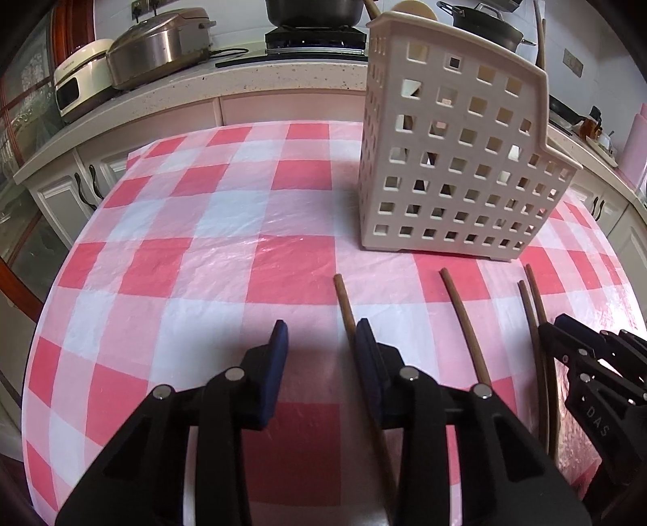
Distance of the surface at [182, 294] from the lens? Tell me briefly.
About 5.8 inches.
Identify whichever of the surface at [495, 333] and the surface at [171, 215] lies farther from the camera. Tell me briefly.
The surface at [171, 215] sits farther back.
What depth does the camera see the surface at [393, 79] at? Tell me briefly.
The depth is 3.2 inches.
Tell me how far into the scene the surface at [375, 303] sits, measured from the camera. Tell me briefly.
Looks like 5.8 inches.
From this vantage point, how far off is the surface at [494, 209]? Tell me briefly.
Roughly 5.1 inches from the viewpoint.
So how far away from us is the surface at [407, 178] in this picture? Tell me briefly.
Around 4.8 inches.
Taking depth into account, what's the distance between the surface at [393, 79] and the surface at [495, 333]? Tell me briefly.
I'd say 6.3 inches.
